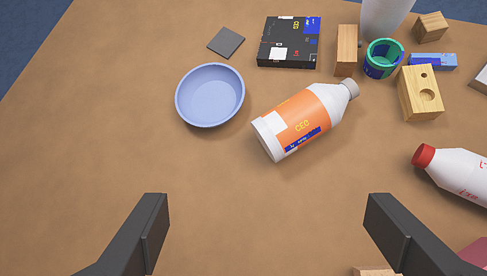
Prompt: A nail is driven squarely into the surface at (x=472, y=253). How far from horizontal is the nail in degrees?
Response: 0

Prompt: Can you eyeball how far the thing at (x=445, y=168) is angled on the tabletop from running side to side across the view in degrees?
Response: 31

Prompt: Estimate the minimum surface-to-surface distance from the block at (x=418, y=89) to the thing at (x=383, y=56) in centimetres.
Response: 0.5

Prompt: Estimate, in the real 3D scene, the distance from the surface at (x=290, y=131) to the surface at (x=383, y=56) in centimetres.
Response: 21.0

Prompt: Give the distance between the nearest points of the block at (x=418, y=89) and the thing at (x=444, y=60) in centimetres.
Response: 0.7

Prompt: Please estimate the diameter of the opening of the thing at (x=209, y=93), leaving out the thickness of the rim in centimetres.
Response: 10.5

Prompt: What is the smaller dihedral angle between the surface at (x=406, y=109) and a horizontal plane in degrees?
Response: 90

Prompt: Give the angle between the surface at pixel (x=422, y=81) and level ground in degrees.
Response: 0

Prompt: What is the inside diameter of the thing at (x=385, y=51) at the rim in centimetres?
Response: 4.2

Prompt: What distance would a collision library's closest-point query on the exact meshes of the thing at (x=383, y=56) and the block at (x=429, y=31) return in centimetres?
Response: 4.8

